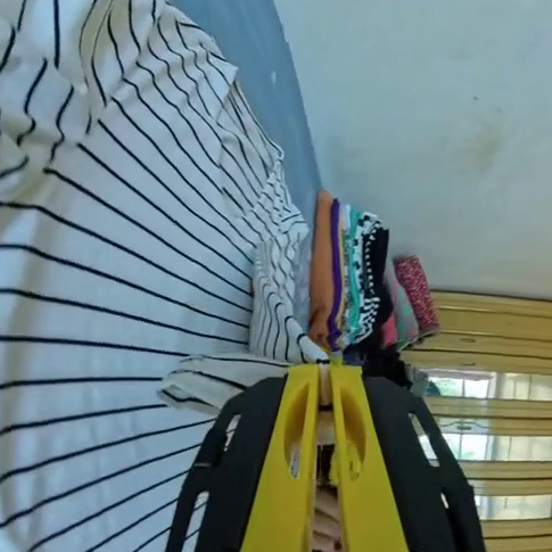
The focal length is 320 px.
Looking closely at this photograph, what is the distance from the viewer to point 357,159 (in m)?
1.25

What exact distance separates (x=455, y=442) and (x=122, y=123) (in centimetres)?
263.4

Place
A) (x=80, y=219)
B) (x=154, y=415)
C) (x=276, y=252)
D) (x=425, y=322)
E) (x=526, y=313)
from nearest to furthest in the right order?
(x=80, y=219) → (x=154, y=415) → (x=276, y=252) → (x=425, y=322) → (x=526, y=313)

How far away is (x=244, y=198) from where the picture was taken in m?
0.61

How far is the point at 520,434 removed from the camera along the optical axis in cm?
179.7

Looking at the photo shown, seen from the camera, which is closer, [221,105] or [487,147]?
[221,105]

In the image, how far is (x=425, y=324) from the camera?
1.65 meters

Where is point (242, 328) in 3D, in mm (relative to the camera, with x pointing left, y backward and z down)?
(63, -598, 95)

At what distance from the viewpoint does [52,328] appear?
0.752ft

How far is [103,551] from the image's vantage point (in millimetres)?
208

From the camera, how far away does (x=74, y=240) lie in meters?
0.26

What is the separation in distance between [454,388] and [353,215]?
172.3 cm

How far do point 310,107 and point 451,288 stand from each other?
6.285 ft

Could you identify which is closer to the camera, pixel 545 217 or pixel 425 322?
pixel 545 217

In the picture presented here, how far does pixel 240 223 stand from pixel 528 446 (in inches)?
105.89

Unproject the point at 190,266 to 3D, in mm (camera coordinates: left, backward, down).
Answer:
(115, -439, -16)

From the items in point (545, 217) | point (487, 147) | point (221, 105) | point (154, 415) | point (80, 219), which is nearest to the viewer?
point (80, 219)

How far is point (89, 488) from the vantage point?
8.84 inches

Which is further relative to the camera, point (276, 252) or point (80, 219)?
point (276, 252)

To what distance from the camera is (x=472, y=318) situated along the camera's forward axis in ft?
7.25

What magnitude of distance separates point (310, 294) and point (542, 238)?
1.38 metres

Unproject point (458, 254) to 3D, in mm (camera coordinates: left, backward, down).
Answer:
(-1106, -1817, -193)

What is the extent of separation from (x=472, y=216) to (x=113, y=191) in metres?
1.61
